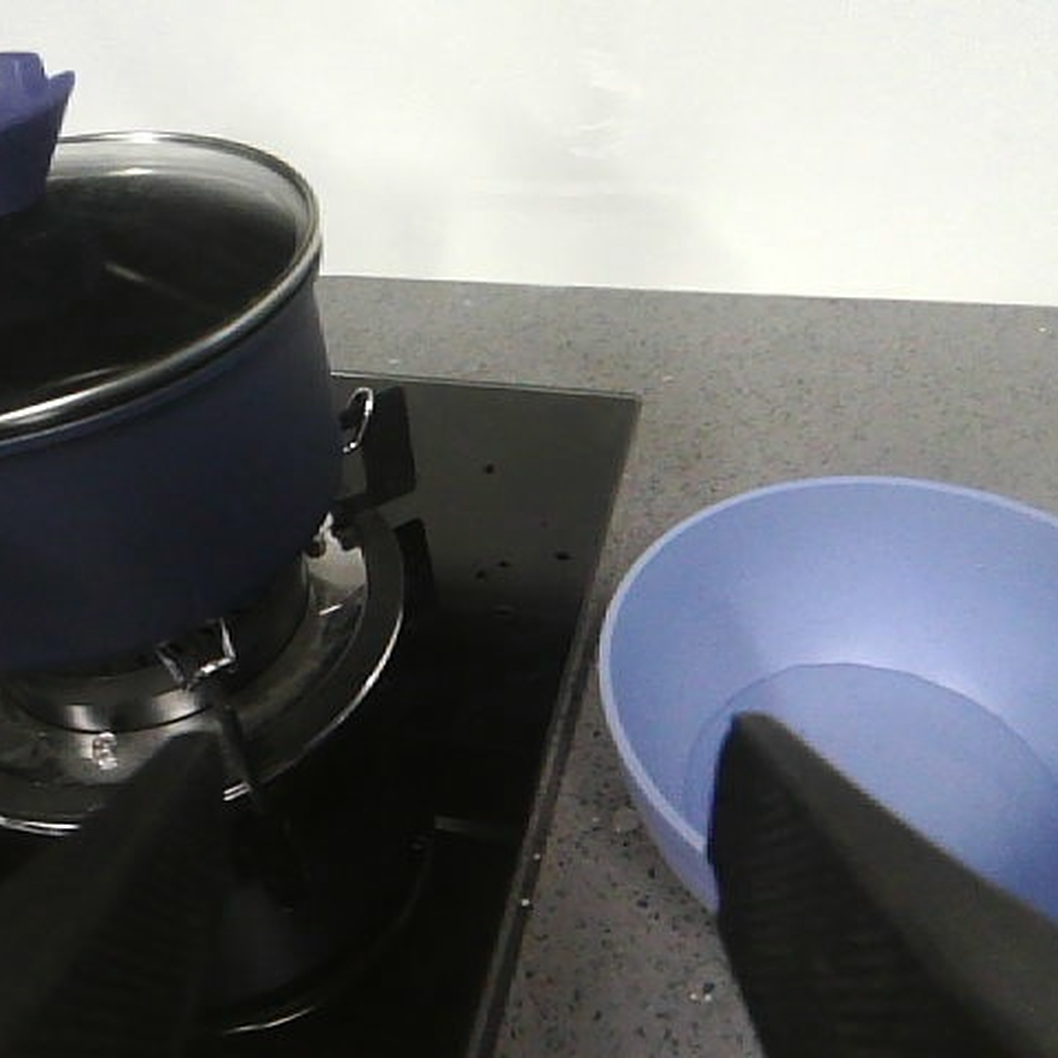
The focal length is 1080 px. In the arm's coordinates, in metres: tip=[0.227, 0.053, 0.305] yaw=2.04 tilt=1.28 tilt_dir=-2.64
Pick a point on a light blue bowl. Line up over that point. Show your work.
Light blue bowl: pixel (962, 649)
Going straight down, the gripper lands: below the picture
Gap right in the picture ≈ 0.131 m
Gap up in the picture ≈ 0.160 m
Picture right, in the arm's axes = (cos(yaw), sin(yaw)) = (cos(2.04), sin(2.04)) = (-0.452, 0.892)
Picture up, in the arm's axes = (-sin(yaw), cos(yaw)) = (-0.892, -0.452)
Move = gap right × picture right + gap up × picture up = 0.131 × (-0.452, 0.892) + 0.160 × (-0.892, -0.452) = (-0.202, 0.045) m
Target = tip + move = (0.227, 0.053) + (-0.202, 0.045) = (0.025, 0.098) m
Distance to move = √((-0.202)² + 0.045²) = 0.207 m
Lined up before moving (within 0.02 m)? 0.207 ≥ 0.02, so no
